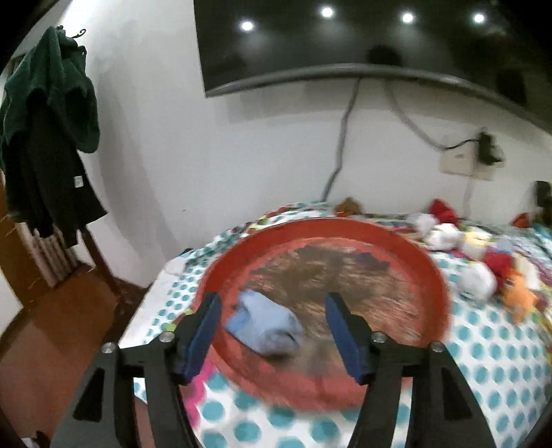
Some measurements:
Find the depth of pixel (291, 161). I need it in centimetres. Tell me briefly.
47.4 centimeters or so.

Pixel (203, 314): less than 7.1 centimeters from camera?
no

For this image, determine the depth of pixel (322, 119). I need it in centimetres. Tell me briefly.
About 39.8 centimeters.

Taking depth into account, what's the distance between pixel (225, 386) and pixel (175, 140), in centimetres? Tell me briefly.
About 62.0 centimeters apart.

